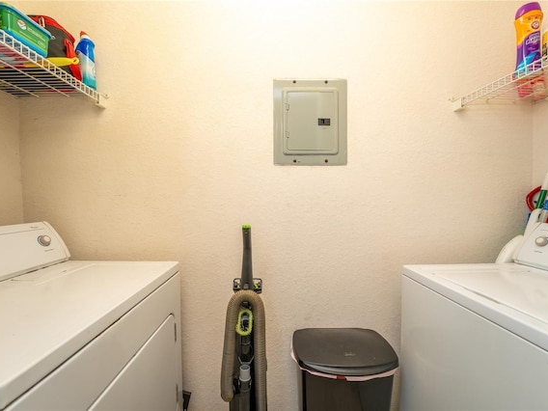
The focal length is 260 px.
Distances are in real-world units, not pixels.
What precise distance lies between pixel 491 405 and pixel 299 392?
26.2 inches

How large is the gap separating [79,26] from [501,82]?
2.03 metres

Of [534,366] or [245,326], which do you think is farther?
[245,326]

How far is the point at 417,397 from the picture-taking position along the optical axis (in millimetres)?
1044

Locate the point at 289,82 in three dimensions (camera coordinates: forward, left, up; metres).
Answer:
(1.24, -0.07, 0.58)

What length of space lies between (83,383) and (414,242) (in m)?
1.33

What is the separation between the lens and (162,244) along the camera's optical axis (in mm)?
1238

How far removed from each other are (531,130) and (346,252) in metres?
1.07

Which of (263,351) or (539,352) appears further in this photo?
(263,351)

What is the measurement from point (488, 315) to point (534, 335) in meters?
0.12

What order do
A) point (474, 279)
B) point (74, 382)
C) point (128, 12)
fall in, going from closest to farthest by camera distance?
1. point (74, 382)
2. point (474, 279)
3. point (128, 12)

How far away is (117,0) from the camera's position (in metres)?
1.21

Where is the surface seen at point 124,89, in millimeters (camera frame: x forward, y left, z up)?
(1220, 711, 553)

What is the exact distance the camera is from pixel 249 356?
1.06 metres

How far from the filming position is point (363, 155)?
1268 mm

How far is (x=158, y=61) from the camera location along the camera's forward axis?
1.22 m

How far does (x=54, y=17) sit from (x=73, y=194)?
0.85 meters

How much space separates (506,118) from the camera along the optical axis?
1.29m

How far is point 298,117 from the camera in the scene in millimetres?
1245

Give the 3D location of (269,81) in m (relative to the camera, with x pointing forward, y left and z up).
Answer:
(1.24, 0.02, 0.59)

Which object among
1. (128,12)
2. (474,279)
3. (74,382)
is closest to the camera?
(74,382)

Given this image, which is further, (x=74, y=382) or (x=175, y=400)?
(x=175, y=400)

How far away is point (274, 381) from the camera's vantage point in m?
1.26
